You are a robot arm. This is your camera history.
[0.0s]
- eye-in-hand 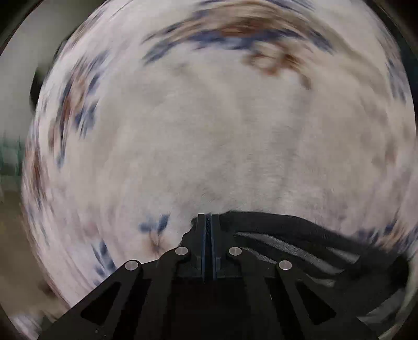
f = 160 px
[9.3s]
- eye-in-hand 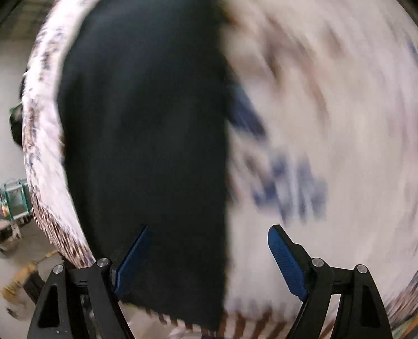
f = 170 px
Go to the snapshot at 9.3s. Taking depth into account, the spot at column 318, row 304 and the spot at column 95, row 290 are eight centimetres apart.
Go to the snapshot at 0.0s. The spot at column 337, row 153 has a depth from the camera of eight centimetres.
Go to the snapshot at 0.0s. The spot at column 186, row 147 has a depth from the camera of eleven centimetres.
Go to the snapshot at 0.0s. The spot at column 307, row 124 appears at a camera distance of nine centimetres.
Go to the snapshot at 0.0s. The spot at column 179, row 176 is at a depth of eleven centimetres.
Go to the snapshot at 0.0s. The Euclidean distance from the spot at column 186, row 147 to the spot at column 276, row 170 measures six centimetres.
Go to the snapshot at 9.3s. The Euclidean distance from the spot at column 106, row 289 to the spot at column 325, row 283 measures eight centimetres.
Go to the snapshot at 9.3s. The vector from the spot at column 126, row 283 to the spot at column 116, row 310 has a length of three centimetres.
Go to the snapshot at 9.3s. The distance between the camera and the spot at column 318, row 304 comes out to four centimetres.
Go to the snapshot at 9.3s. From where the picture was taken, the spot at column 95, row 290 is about four centimetres away.
